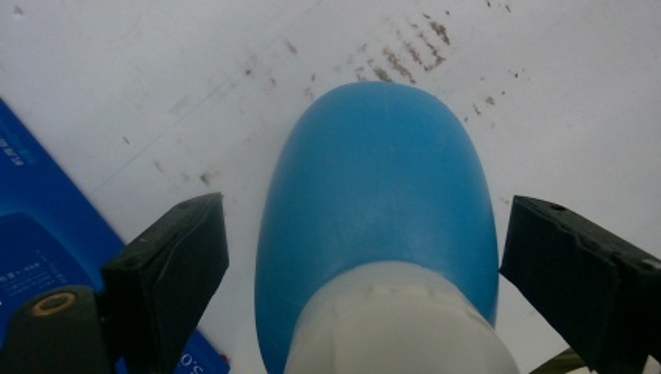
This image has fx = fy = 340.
**Question:** Compared with the surface at (602,257), is the surface at (523,192) farther from the camera?
**Answer:** Yep

**Question:** How far from the camera would you say the surface at (510,125) is in inches?
**Answer:** 8.8 inches

**Question:** how far is it the surface at (602,257) to the surface at (162,111)
Give it in inches.
**Answer:** 9.3 inches

**Question:** Compute the depth of the surface at (162,111) in camera coordinates. Give it in inches.
**Answer:** 8.7 inches

**Question:** So how far is the surface at (512,25) from the surface at (510,125) in inches?
**Answer:** 2.5 inches

